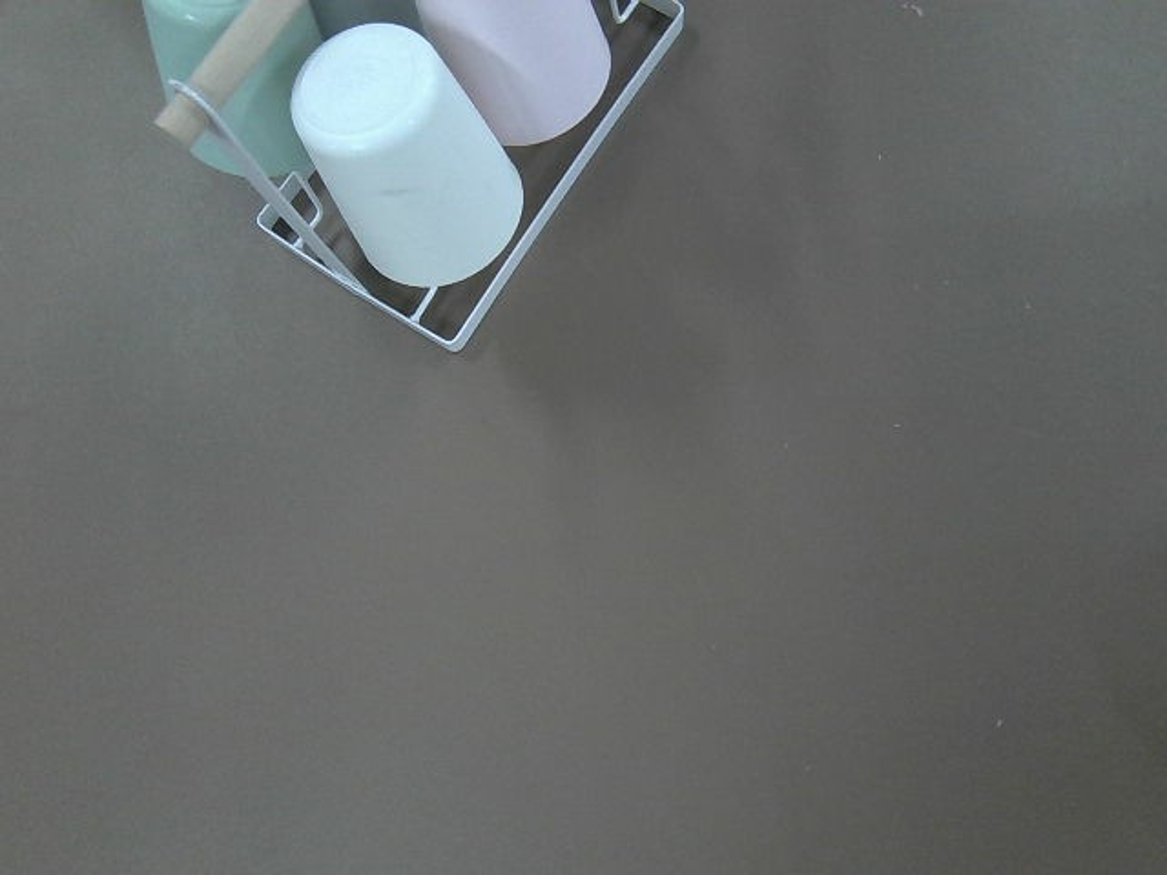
The maximum extent of the cup @ (x=423, y=183) is roughly 10 cm.
For the cup @ (x=423, y=183), the width is 6 cm.
The estimated depth of the cup @ (x=423, y=183) from the camera is 31 cm.
